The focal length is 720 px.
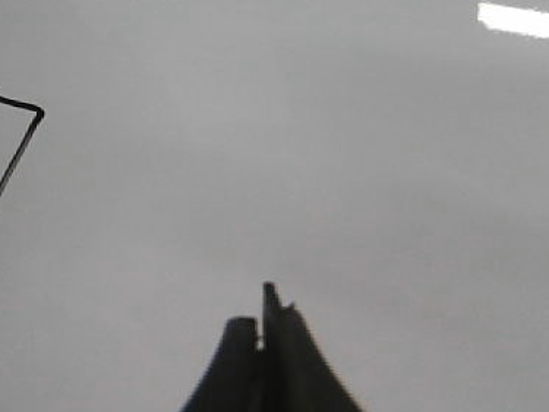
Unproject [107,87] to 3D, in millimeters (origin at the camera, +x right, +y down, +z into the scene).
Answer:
(-87, -62, 370)

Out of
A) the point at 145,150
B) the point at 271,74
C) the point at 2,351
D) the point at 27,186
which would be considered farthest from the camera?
the point at 2,351

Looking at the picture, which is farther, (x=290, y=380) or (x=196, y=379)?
(x=196, y=379)

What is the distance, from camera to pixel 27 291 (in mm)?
412

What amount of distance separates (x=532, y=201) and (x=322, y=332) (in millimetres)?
116

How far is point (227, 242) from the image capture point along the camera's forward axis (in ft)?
1.200

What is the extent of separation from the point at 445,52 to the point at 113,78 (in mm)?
167

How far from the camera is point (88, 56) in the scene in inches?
14.60

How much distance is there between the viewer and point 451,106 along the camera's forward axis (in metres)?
0.317

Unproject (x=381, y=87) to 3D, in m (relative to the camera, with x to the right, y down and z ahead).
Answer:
(0.048, -0.054, 0.325)

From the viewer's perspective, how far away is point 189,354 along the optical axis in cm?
38.5

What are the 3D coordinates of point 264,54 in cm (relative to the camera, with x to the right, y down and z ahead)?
(-0.5, -7.2, 34.0)

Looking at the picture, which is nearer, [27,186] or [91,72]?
[91,72]

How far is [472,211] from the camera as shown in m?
0.322

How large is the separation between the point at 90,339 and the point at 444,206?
20.9 cm

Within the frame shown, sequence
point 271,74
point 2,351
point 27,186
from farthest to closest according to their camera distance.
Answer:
point 2,351, point 27,186, point 271,74

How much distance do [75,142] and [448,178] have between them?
195mm

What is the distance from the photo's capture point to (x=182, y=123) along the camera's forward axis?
1.184ft

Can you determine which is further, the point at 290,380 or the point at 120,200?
the point at 120,200

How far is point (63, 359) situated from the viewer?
1.352 ft

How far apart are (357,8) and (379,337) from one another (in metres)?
0.154

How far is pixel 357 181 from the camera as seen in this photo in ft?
1.105
